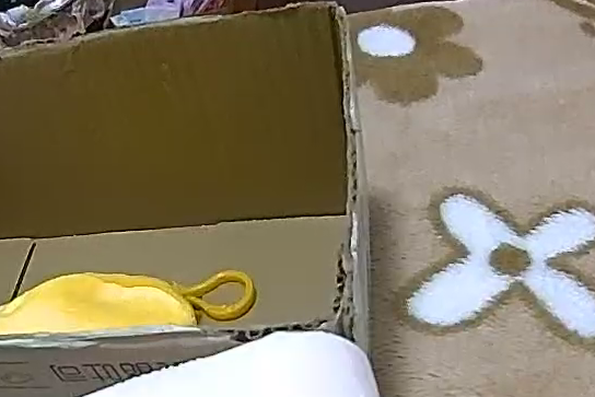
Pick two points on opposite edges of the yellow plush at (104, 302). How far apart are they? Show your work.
Physical size ≈ 10.4 cm
Edge pixels: (1, 305), (255, 298)
Apparent size = √((255 - 1)² + (305 - 298)²) = 254 px
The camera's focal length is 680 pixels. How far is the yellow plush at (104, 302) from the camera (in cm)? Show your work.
Distance from the camera = focal length · physical size / apparent size = 680 · 10.4 / 254 = 27.8 cm
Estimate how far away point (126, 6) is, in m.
1.24
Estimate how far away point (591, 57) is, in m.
0.34
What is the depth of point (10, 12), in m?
1.16
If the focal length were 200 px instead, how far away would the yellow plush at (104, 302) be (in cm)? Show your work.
Distance from the camera = focal length · physical size / apparent size = 200 · 10.4 / 254 = 8.2 cm
